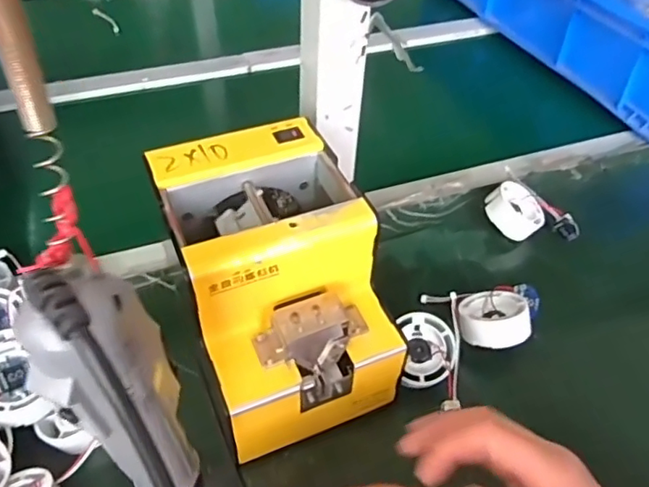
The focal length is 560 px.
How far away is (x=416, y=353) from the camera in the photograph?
1.412ft

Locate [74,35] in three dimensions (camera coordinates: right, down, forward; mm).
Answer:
(-491, -408, 1098)

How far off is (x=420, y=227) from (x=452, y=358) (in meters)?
0.170

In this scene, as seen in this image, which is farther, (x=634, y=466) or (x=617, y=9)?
(x=617, y=9)

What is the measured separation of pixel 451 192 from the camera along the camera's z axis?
580mm

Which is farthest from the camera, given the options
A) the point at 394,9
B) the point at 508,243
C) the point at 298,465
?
the point at 394,9

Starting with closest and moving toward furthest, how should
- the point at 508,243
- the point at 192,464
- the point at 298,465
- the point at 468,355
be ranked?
1. the point at 192,464
2. the point at 298,465
3. the point at 468,355
4. the point at 508,243

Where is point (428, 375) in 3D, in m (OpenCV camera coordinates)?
(0.078, 0.098, 0.419)

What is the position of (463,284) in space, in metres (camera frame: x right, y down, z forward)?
(0.127, 0.037, 0.509)

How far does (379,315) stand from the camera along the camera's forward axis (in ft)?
1.252

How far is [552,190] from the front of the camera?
0.618 meters

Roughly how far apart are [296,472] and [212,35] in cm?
92.3

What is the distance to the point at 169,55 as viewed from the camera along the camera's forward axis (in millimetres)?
1176

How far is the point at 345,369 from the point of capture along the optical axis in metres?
0.366

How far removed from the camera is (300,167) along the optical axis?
41.9 cm

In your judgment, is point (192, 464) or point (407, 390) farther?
point (407, 390)

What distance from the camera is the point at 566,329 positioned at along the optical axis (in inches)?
20.14

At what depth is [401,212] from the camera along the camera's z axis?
0.556 meters

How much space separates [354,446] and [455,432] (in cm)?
12.4

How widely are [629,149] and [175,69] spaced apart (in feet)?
1.884

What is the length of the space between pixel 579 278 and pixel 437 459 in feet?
1.067

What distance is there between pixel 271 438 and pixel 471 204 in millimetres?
329

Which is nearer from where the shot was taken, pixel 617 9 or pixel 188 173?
pixel 188 173
